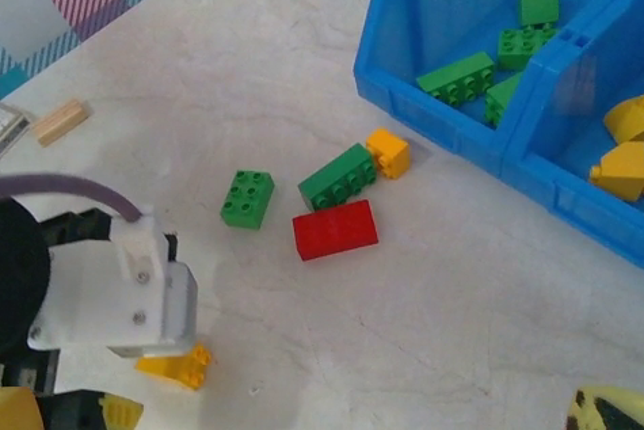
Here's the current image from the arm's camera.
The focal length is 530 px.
Suppose wrapping paper unrolled sideways across the frame reached the small yellow brick at (392, 158) first and the small green brick at (248, 198) second. Which edge, right or left, did it start at?
Answer: right
The arm sets a ruler down so it separates the long green brick at (458, 83) from the small green brick at (248, 198). Which side of the ruler is the small green brick at (248, 198) on in the image, left or right?
Answer: left
To get the long green brick at (458, 83) out of the picture by the longest sideways route, do I slide it right or left?
Answer: left
